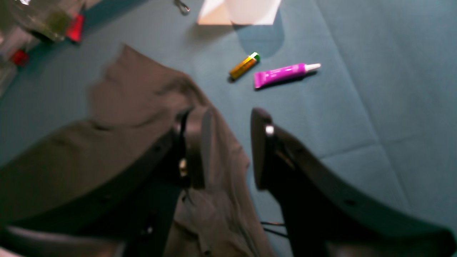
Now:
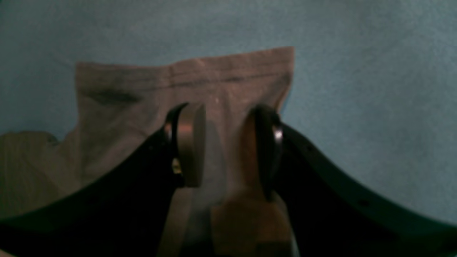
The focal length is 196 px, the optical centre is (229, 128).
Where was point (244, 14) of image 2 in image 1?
[165, 64]
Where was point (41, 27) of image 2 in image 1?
[89, 79]
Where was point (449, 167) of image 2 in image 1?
[220, 97]
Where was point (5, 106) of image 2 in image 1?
[64, 116]
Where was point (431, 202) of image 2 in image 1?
[217, 108]
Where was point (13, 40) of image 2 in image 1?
[74, 86]
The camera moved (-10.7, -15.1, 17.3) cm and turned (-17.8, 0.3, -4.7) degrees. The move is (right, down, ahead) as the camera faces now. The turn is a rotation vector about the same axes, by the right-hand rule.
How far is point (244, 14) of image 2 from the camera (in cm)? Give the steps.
In image 1: (165, 64)
Lens distortion: small
Corrected for the turn = (165, 64) rotated by (17.8, -0.3, 4.7) degrees = (162, -20)
Disparity in x = 162 - 244 = -82 px
Pixels from centre = 162 - 229 = -67 px
Depth = (focal length · move right - pixels from centre · move ahead) / disparity = (196 · (-10.7) - (-67) · 17.3) / (-82) = (-2097.2 - (-1159.1)) / (-82) = -938.1 / (-82) = 11.4 cm
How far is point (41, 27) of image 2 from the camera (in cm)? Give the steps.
In image 1: (89, 79)
Lens distortion: small
Corrected for the turn = (89, 79) rotated by (17.8, -0.3, 4.7) degrees = (74, -8)
Disparity in y = -8 - 27 = -35 px
Pixels from centre = -8 - 128 = -136 px
Depth = (focal length · move down - pixels from centre · move ahead) / disparity = (196 · (-15.1) - (-136) · 17.3) / (-35) = (-2959.6 - (-2352.8)) / (-35) = -606.8 / (-35) = 17.3 cm
